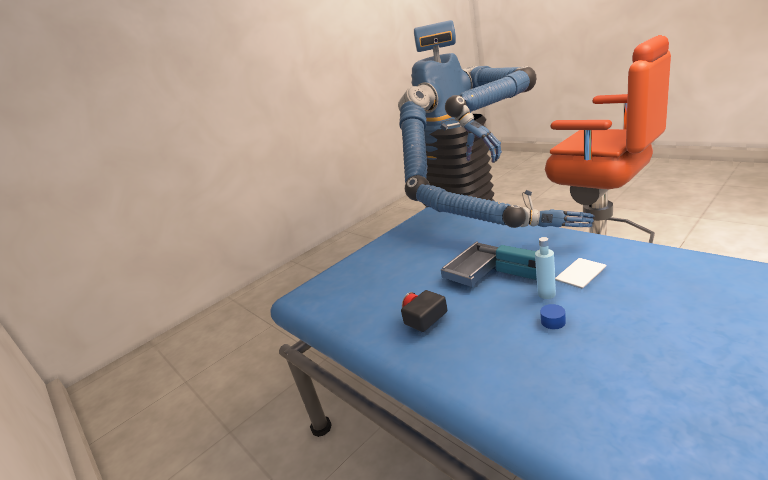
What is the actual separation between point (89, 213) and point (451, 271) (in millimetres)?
2349

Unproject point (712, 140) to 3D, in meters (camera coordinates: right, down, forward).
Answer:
(2.820, -0.854, 3.762)

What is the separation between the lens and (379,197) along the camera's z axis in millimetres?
4328

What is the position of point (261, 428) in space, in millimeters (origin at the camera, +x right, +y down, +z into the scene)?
(-598, 920, 2139)

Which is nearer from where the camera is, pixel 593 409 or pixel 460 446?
pixel 593 409

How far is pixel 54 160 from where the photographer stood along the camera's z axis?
252.5 centimetres

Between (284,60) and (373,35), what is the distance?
967mm

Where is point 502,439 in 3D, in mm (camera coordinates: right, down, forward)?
(274, 462, 1014)

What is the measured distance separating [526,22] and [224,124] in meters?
3.192

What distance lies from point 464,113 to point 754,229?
2.283 meters

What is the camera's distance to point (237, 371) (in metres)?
2.569

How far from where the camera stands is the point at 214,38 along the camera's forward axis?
9.836 feet

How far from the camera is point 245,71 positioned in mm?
3186

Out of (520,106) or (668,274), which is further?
(520,106)

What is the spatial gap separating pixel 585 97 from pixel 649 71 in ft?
9.170

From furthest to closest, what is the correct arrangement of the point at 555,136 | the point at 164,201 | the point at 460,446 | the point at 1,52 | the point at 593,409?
the point at 555,136
the point at 164,201
the point at 1,52
the point at 460,446
the point at 593,409

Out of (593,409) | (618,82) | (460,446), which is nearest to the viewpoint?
(593,409)

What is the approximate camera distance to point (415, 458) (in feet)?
5.963

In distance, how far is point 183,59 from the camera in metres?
2.890

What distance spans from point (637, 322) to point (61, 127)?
3003 millimetres

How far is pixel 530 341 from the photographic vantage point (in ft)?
4.133

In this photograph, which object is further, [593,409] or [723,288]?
[723,288]

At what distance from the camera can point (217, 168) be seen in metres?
3.178
